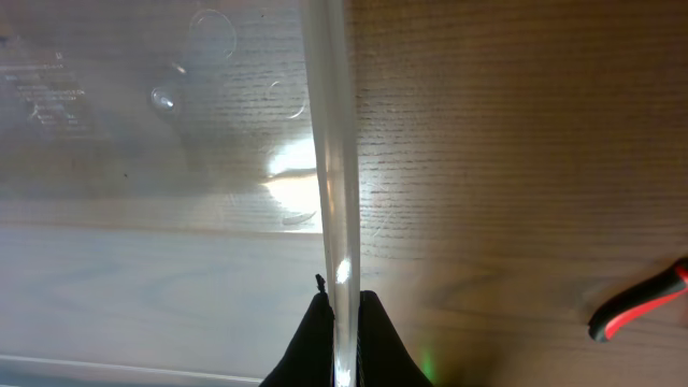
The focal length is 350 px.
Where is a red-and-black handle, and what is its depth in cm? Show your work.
Location: (633, 313)
Edges: (632, 286), (647, 311)
Size in the image = sqrt((647 - 632)**2 + (311 - 286)**2) = 29 px
Physical size ~ 1.9 cm
Depth = focal length * physical size / size in the image = 350 * 1.9 / 29 = 22.9 cm
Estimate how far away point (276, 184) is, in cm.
20.9
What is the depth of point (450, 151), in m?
0.19
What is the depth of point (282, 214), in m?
0.22
